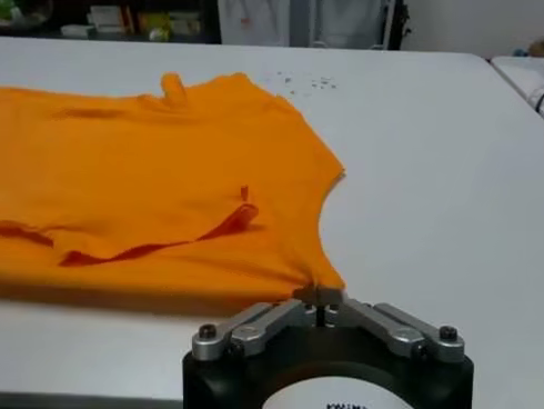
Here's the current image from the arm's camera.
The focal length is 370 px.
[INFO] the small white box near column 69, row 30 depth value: 170 cm
